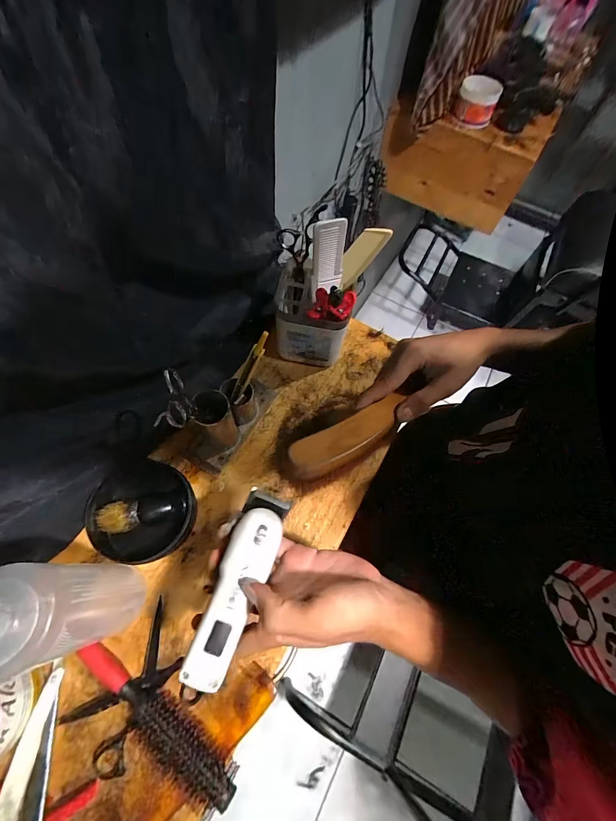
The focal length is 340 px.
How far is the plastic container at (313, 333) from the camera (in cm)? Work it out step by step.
Edge pixels: (308, 260), (308, 365)
Actual size ≈ 13.6 cm
Size in the image = 365 − 260 = 105 px
Distance from the camera = focal length × actual size ÷ size in the image = 340 × 13.6 ÷ 105 = 44.0 cm
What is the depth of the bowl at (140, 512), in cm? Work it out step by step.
Edge pixels: (85, 515), (196, 515)
Actual size ≈ 11.9 cm
Size in the image = 196 − 85 = 111 px
Distance from the camera = focal length × actual size ÷ size in the image = 340 × 11.9 ÷ 111 = 36.5 cm
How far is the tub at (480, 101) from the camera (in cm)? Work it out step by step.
Edge pixels: (487, 76), (465, 126)
Actual size ≈ 11.9 cm
Size in the image = √((487 − 465)² + (126 − 76)²) = 55 px
Distance from the camera = focal length × actual size ÷ size in the image = 340 × 11.9 ÷ 55 = 73.6 cm
